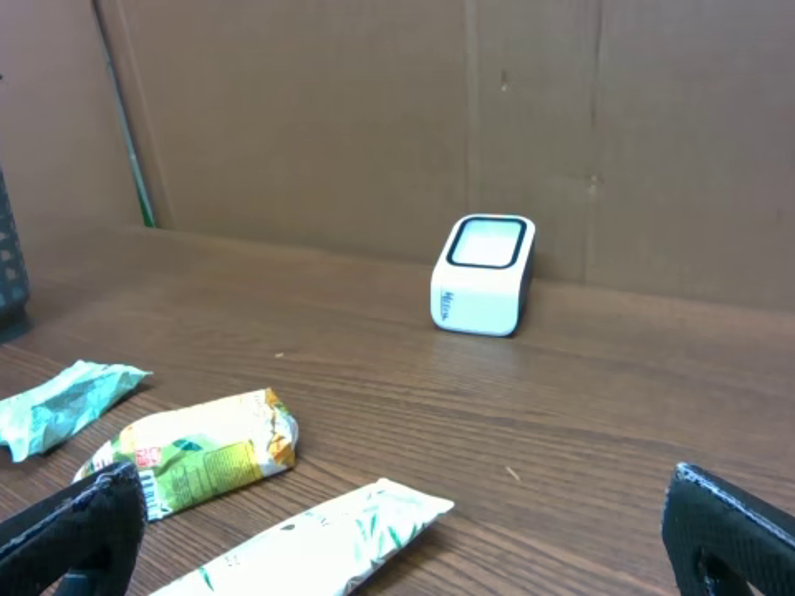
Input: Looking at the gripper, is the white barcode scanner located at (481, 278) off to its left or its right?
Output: Relative to my fingers, the white barcode scanner located at (481, 278) is on my right.
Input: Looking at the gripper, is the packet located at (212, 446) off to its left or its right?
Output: Relative to my fingers, the packet located at (212, 446) is on my left.
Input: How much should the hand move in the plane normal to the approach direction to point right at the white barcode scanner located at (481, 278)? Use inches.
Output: The alignment correction needed for the white barcode scanner located at (481, 278) in the end effector's frame is 2.9 inches to the right and 5.1 inches down.
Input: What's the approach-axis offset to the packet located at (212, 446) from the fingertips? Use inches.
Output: The axial distance from the jaws to the packet located at (212, 446) is 8.0 inches.
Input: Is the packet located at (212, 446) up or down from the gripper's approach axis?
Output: To aim directly at the packet located at (212, 446), the end effector must shift, in its own frame, down.
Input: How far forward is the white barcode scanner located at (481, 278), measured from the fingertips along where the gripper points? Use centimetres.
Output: Moving straight along its axis, the tool tip reaches the level of the white barcode scanner located at (481, 278) after 40.9 centimetres.
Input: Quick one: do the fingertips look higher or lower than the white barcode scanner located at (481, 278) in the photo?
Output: The fingertips are lower in the photo.
